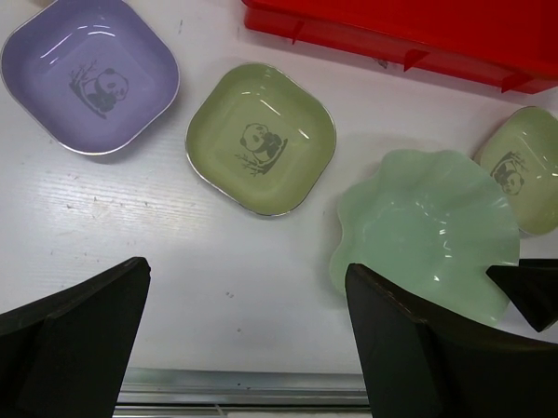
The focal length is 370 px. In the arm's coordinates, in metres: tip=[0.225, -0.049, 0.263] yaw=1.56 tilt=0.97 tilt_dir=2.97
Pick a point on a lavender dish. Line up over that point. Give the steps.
Lavender dish: at (88, 75)
Going straight down, the gripper lands at: (203, 257)
Gap right in the image: about -0.122 m
Gap up in the image: about 0.188 m
Image right, in the arm's axes = (cos(yaw), sin(yaw)) = (cos(1.56), sin(1.56)) = (0.011, 1.000)
Image up, in the arm's axes = (-sin(yaw), cos(yaw)) = (-1.000, 0.011)
Move = gap right * image right + gap up * image up = -0.122 * (0.011, 1.000) + 0.188 * (-1.000, 0.011) = (-0.189, -0.120) m
Target = tip + move = (0.225, -0.049) + (-0.189, -0.120) = (0.036, -0.169) m
Distance to move = sqrt((-0.189)^2 + (-0.120)^2) = 0.224 m
Lined up already (within 0.02 m)? 0.224 >= 0.02, so no
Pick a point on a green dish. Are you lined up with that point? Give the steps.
Green dish: at (260, 139)
Going straight down, the gripper lands at: (203, 257)
Gap right in the image: about 0.061 m
Gap up in the image: about 0.134 m
Image right, in the arm's axes = (cos(yaw), sin(yaw)) = (cos(1.56), sin(1.56)) = (0.011, 1.000)
Image up, in the arm's axes = (-sin(yaw), cos(yaw)) = (-1.000, 0.011)
Move = gap right * image right + gap up * image up = 0.061 * (0.011, 1.000) + 0.134 * (-1.000, 0.011) = (-0.133, 0.062) m
Target = tip + move = (0.225, -0.049) + (-0.133, 0.062) = (0.092, 0.013) m
Distance to move = sqrt((-0.133)^2 + 0.062^2) = 0.147 m
Lined up (within 0.02 m)? 0.147 >= 0.02, so no
